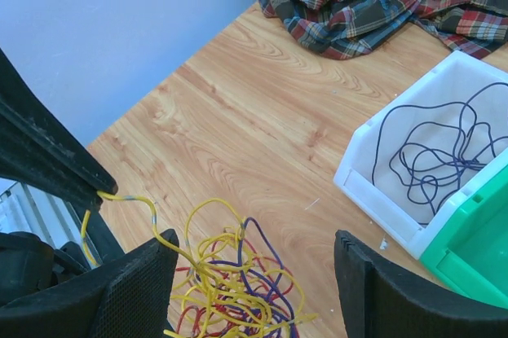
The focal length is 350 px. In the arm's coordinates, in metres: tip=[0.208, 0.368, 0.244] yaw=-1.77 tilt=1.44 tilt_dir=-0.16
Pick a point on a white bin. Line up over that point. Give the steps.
White bin: pixel (356, 174)
Where the gripper would land: (334, 336)
Gap right in the image ≈ 0.043 m
Gap up in the image ≈ 0.147 m
Image right, in the arm's axes = (cos(yaw), sin(yaw)) = (cos(-1.77), sin(-1.77)) = (-0.198, -0.980)
Image up, in the arm's axes = (-sin(yaw), cos(yaw)) = (0.980, -0.198)
Move = gap right × image right + gap up × image up = 0.043 × (-0.198, -0.980) + 0.147 × (0.980, -0.198) = (0.136, -0.071) m
Goal = tip + move = (0.208, 0.368) + (0.136, -0.071) = (0.344, 0.297) m
Length of the move = √(0.136² + (-0.071)²) = 0.153 m
Lined up already (within 0.02 m)? 0.153 ≥ 0.02, so no
